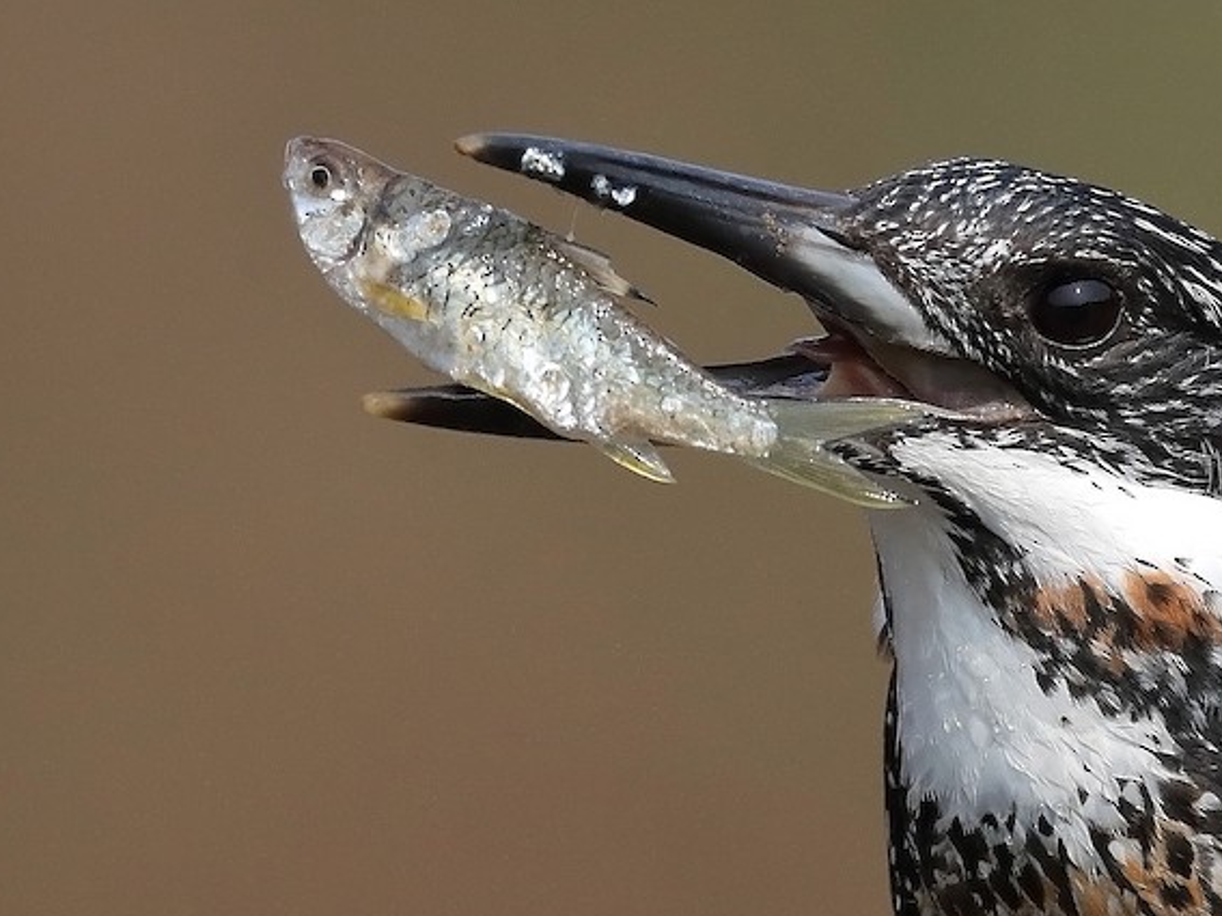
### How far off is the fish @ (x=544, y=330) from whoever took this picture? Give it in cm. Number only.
53.6

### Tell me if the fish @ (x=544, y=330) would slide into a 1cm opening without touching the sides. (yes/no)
no

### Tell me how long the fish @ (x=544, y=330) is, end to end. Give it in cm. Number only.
9.2

